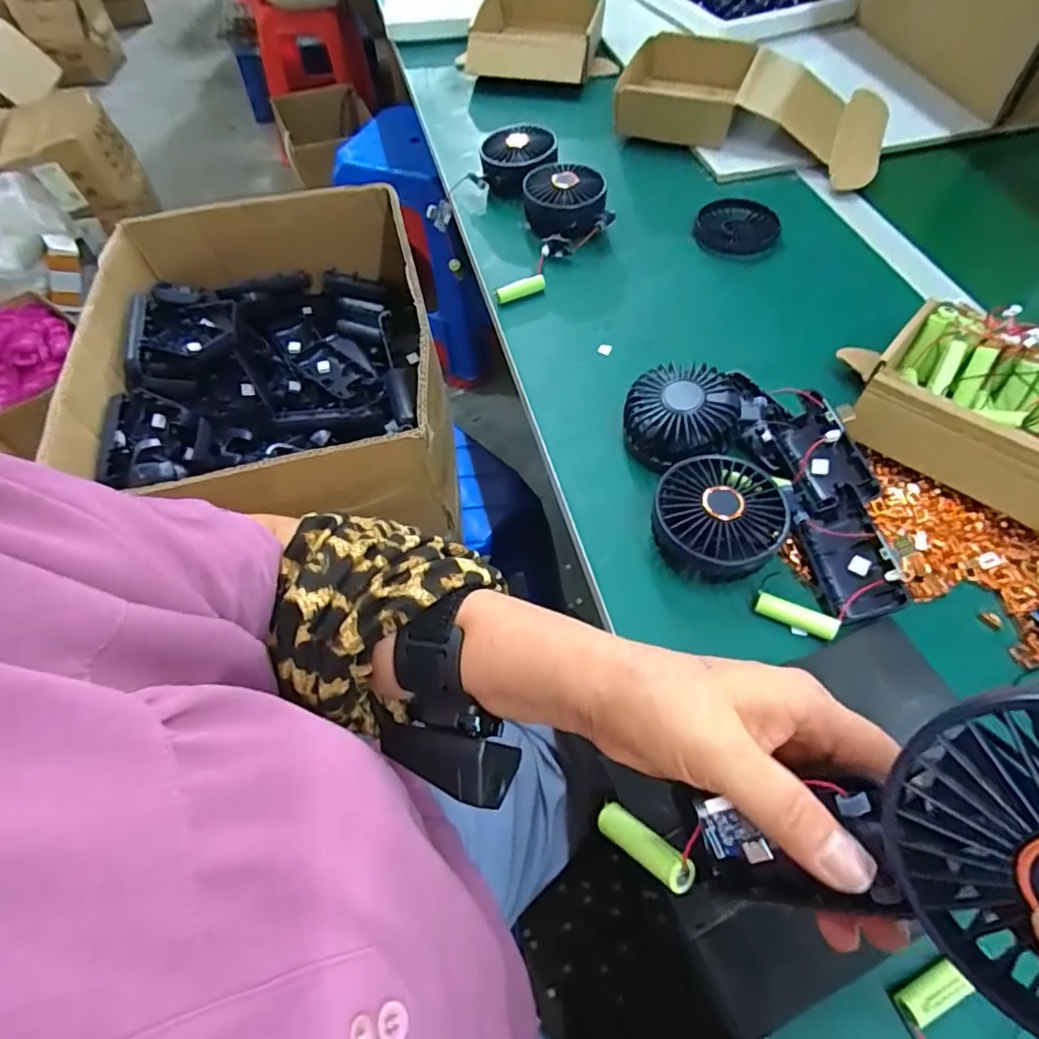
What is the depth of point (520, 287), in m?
0.567
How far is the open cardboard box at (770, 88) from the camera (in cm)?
71.3
